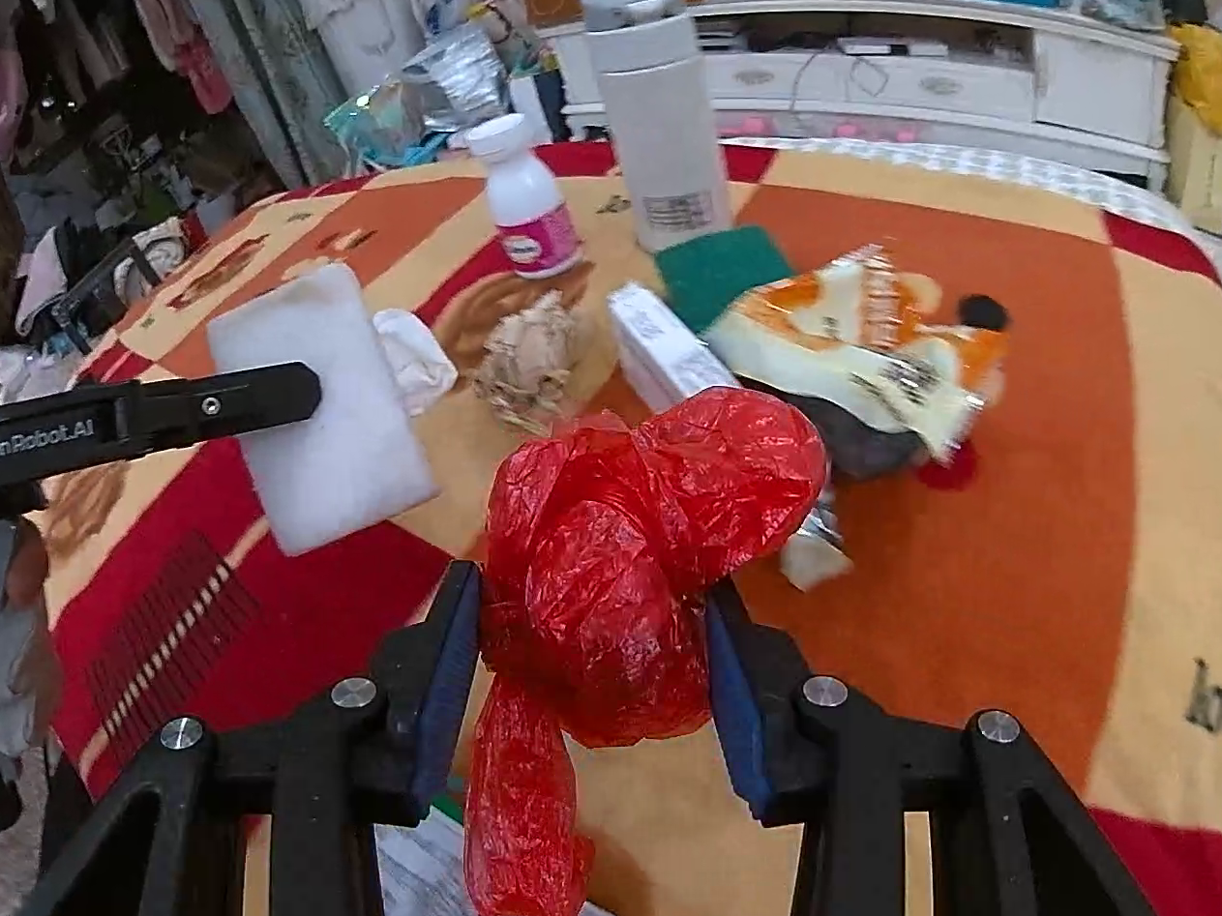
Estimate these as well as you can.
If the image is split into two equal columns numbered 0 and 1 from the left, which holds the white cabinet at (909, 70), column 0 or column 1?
column 1
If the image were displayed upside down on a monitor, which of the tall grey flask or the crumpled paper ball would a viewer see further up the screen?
the crumpled paper ball
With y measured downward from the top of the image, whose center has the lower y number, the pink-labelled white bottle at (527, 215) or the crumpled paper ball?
the pink-labelled white bottle
